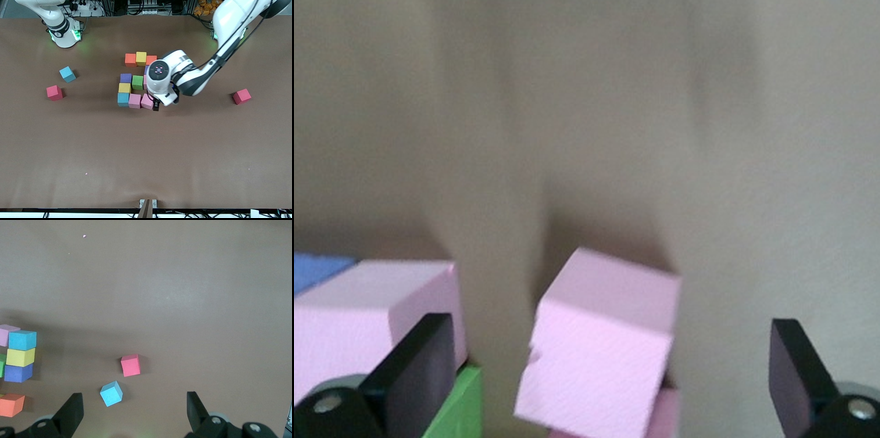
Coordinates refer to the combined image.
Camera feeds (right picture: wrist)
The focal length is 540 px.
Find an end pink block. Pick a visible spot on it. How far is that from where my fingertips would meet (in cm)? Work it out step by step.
Where the fingertips would meet: at (613, 346), depth ≈ 16.4 cm
End pink block: at (600, 350), depth ≈ 22.9 cm
Ahead = object depth − fingertip depth = 22.9 − 16.4 = 6.5 cm
Right of the fingertips ≈ -1.0 cm
Down from the fingertips ≈ 2.6 cm
Distance = √(ahead² + right² + down²) = √(6.5² + (-1.0)² + 2.6²) = 7.1 cm
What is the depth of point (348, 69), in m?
0.294
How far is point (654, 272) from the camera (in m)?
0.287
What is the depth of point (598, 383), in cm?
23.1
